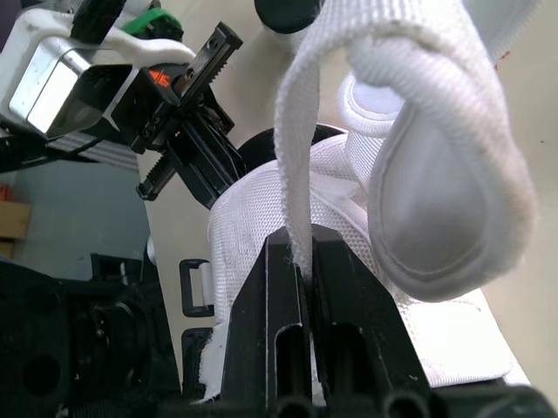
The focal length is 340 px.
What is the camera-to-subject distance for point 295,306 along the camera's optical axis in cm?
6.2

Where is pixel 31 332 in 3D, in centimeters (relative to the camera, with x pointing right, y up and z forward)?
(-20.6, -9.9, 27.8)

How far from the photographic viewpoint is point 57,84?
12.9cm

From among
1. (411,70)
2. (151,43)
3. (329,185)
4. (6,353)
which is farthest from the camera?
(6,353)

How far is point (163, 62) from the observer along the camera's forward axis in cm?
19.2

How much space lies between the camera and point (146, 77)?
175mm

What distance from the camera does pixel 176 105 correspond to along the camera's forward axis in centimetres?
17.8

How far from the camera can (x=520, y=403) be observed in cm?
5.2

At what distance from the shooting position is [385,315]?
6.2 cm

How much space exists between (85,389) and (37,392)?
0.04 metres

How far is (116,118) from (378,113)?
0.458 ft

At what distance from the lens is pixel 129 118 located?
0.18 metres

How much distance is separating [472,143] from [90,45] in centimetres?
15.3

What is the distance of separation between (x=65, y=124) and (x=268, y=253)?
131 millimetres

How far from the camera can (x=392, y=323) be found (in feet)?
0.20

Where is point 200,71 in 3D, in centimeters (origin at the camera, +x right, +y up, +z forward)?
(-4.2, 7.4, 17.6)

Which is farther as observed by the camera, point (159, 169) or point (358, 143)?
point (159, 169)

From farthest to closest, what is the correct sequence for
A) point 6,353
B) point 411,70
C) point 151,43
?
1. point 6,353
2. point 151,43
3. point 411,70

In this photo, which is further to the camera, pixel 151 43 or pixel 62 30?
pixel 151 43

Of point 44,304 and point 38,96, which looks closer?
point 38,96

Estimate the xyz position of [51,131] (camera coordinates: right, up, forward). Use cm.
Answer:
(-9.7, 3.5, 14.1)

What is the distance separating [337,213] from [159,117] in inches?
4.60

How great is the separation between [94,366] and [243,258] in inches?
10.80
